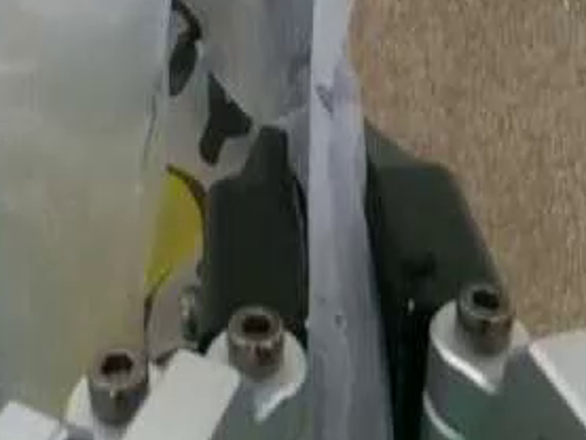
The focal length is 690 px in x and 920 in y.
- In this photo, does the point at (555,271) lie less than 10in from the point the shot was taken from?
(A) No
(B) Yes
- A
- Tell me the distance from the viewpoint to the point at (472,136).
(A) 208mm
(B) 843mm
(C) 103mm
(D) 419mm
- D
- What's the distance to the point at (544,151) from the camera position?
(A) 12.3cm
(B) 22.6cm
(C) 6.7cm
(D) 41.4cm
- D
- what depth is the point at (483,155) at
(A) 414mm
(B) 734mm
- A
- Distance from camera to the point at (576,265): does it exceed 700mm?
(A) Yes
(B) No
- B
